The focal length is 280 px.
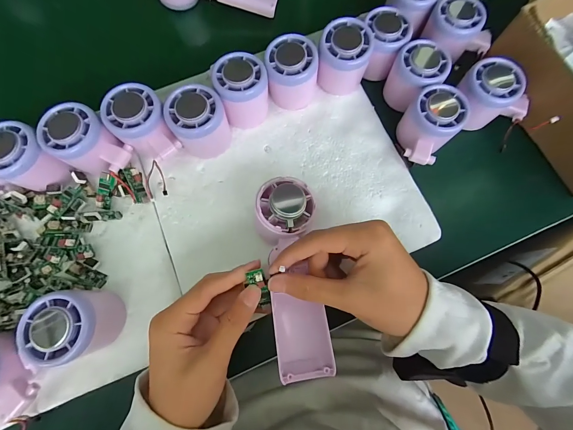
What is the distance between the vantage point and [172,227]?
0.959 ft

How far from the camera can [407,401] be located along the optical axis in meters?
0.36

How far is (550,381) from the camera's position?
0.20 meters

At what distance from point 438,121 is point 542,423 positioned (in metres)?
0.28

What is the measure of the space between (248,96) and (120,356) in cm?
28.1

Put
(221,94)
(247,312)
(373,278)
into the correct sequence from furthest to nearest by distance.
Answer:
(221,94), (247,312), (373,278)

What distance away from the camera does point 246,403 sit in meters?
0.32

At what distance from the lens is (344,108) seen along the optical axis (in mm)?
326

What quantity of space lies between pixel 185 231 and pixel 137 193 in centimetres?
6.4

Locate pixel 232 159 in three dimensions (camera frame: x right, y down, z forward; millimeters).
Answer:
(-61, -62, 311)

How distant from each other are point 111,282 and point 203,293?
0.385 ft

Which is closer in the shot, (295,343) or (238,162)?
(295,343)

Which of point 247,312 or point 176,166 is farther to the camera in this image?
point 176,166

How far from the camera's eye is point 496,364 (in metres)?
0.21

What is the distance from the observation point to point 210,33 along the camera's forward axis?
425 millimetres

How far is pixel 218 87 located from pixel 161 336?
0.750ft

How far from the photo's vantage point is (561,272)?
0.986ft

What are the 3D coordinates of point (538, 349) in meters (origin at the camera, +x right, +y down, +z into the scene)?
(0.185, 0.099, 0.203)

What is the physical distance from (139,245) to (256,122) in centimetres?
18.3

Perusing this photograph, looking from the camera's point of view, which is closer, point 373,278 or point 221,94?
point 373,278

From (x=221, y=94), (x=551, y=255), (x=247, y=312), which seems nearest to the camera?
(x=247, y=312)

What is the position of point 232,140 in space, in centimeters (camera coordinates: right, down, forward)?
(-6.1, -8.4, 31.4)

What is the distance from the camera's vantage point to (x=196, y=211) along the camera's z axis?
11.68 inches
